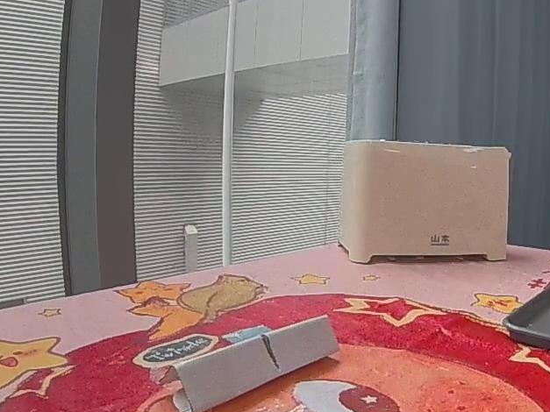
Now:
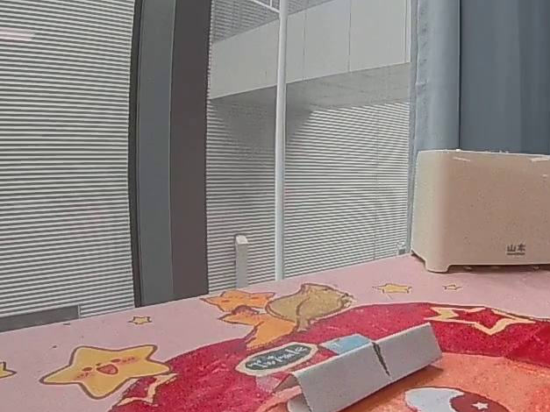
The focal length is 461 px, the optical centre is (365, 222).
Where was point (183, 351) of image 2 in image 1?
[85, 343]
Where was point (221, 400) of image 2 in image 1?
[111, 392]
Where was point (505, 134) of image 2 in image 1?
[442, 125]
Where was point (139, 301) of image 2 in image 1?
[67, 292]
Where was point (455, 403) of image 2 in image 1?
[344, 397]
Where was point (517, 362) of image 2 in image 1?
[419, 355]
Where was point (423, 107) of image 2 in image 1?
[359, 96]
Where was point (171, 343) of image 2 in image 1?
[75, 335]
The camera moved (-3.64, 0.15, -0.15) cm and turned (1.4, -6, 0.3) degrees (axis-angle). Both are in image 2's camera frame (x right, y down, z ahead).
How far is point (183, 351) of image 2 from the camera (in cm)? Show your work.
In image 1: (85, 343)
Lens distortion: too large to triangulate
Depth ≈ 30.7 cm
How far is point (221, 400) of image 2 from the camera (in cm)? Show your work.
In image 1: (111, 392)
Lens distortion: too large to triangulate
Depth ≈ 24.4 cm
